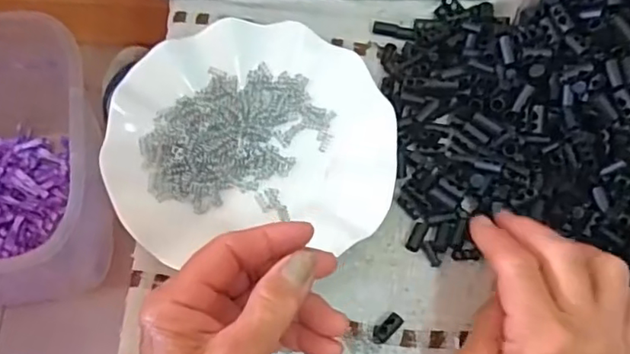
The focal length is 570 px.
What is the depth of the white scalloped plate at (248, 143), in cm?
37.5
